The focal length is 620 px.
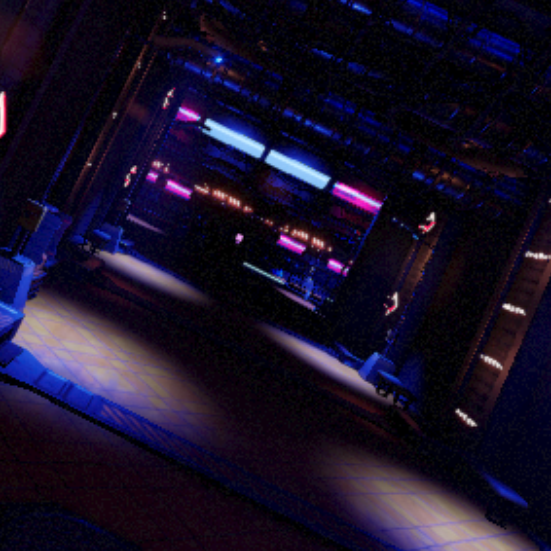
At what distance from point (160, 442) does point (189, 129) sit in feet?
118

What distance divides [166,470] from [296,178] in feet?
120

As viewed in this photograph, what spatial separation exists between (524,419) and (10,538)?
1530cm

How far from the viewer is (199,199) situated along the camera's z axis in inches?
2276

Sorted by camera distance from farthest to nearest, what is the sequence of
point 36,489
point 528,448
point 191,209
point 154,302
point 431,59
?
point 191,209, point 154,302, point 528,448, point 431,59, point 36,489

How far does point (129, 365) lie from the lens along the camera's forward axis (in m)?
12.5

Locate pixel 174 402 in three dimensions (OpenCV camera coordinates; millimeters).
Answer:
(-1916, 2171, 11904)

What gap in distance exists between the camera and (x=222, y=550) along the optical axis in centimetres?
805

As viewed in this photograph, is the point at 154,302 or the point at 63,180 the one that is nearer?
the point at 63,180

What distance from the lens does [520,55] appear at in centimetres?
1164

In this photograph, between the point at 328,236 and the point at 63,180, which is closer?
the point at 63,180

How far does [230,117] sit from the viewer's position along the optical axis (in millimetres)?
42199

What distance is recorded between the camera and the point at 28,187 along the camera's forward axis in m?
13.6

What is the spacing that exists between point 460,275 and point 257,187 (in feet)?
70.8

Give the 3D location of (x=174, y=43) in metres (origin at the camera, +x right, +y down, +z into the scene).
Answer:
(-1.89, -4.33, 10.87)

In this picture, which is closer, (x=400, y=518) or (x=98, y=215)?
(x=400, y=518)

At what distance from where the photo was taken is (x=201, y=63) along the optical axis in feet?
67.9

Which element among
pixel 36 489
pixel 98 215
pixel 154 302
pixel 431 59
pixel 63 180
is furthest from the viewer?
pixel 98 215

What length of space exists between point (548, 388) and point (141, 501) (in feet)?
43.0

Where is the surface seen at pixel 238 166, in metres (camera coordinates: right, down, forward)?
(-2.79, -8.07, 44.44)

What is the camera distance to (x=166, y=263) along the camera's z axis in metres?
29.1

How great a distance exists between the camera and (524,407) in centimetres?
1849

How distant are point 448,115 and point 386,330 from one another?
15959 mm
